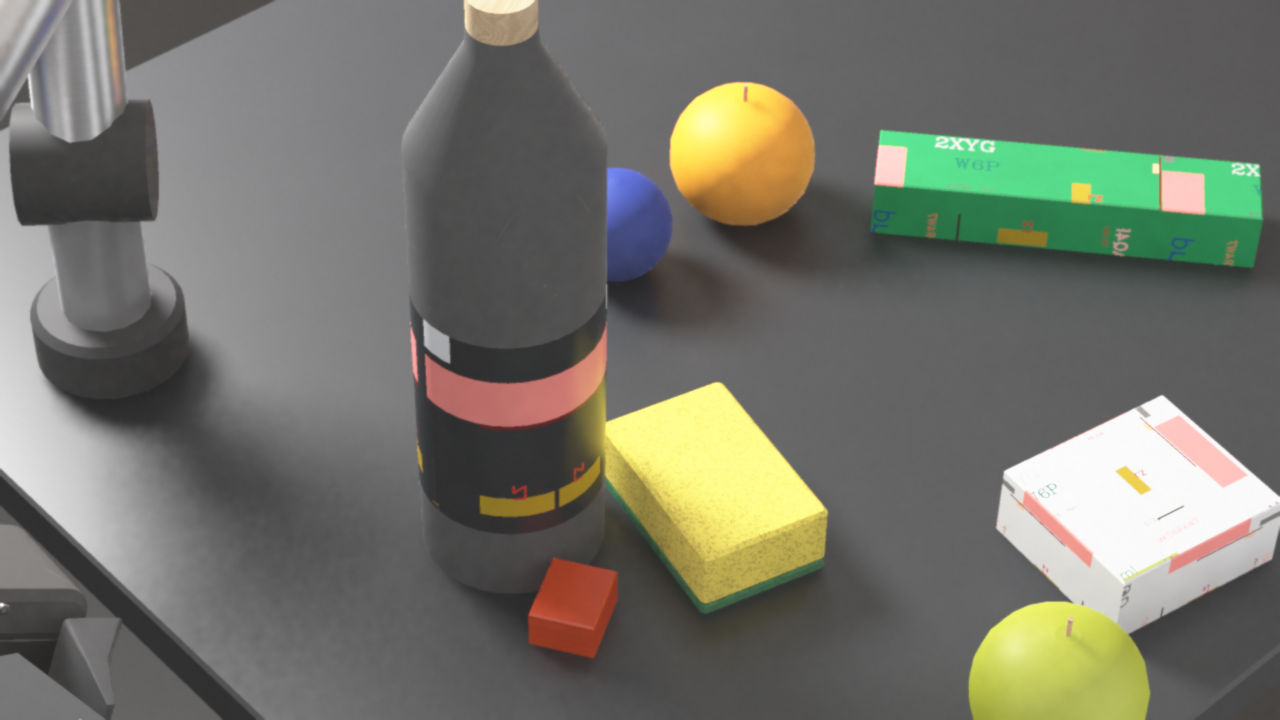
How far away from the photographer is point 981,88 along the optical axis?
1.629m

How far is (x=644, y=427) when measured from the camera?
136.0 cm

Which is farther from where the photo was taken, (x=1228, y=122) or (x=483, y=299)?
(x=1228, y=122)

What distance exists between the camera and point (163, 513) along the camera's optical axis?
1366mm

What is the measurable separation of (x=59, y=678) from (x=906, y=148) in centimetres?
60.5

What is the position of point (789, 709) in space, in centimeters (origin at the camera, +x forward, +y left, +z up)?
(128.0, -6.8, -15.8)

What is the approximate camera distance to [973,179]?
1.511 m

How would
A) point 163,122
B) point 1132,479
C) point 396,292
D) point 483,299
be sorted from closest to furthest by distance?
point 483,299
point 1132,479
point 396,292
point 163,122

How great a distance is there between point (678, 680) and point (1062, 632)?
18.2 centimetres

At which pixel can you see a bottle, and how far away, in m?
(507,306), 1.210 m

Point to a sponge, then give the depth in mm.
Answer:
[714,497], 1325 mm

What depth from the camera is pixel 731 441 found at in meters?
1.354

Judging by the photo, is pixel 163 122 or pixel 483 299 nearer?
pixel 483 299

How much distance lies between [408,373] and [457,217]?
0.893 feet

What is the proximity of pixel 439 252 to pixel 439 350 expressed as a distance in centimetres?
5.8

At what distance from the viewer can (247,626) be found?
1313 mm

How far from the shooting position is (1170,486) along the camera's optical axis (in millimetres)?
1333

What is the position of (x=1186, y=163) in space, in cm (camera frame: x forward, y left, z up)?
(152.4, -29.4, 10.6)

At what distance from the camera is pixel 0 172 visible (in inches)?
61.40
